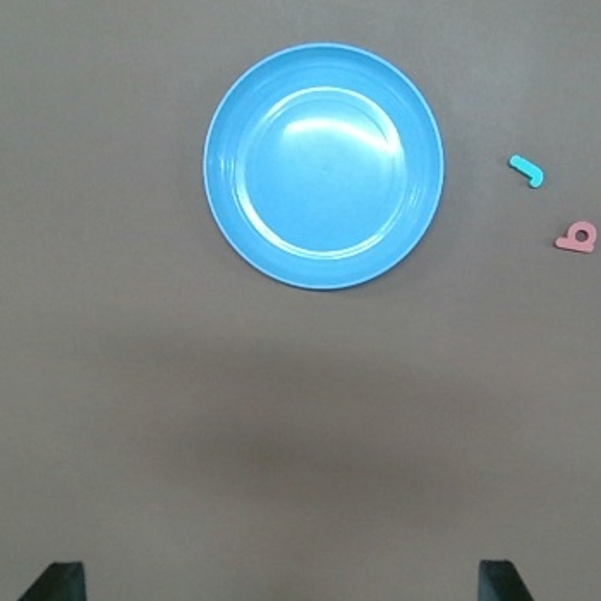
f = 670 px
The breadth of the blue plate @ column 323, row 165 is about 0.197 m.
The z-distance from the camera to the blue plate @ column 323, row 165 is 0.562 m.
